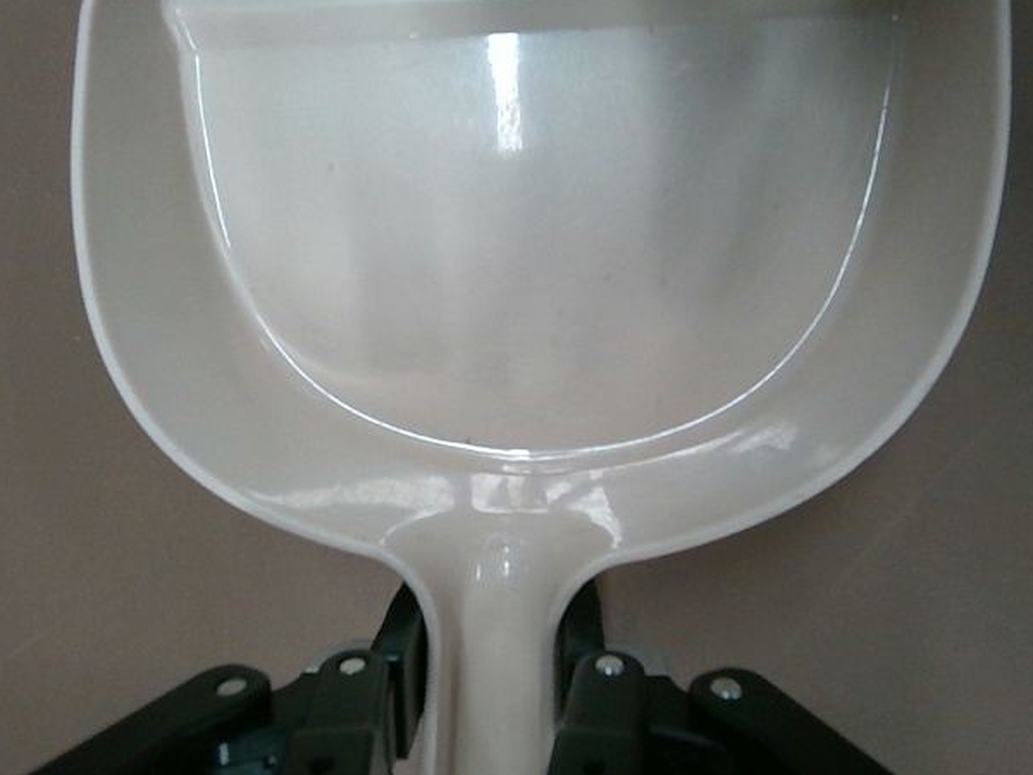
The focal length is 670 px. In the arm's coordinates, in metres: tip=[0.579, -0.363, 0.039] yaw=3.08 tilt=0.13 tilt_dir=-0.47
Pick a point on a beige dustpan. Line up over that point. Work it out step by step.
Beige dustpan: pixel (534, 228)
Going straight down, the gripper lands at: (497, 640)
Error right in the image ≈ 0.008 m
Error up in the image ≈ 0.106 m
Image right, in the arm's axes = (cos(yaw), sin(yaw)) = (cos(3.08), sin(3.08)) = (-0.998, 0.062)
Image up, in the arm's axes = (-sin(yaw), cos(yaw)) = (-0.062, -0.998)
Move = error right × image right + error up × image up = 0.008 × (-0.998, 0.062) + 0.106 × (-0.062, -0.998) = (-0.015, -0.105) m
Target = tip + move = (0.579, -0.363) + (-0.015, -0.105) = (0.564, -0.468) m
Length of the move = √((-0.015)² + (-0.105)²) = 0.106 m
Already lined up (within 0.02 m)? 0.106 ≥ 0.02, so no
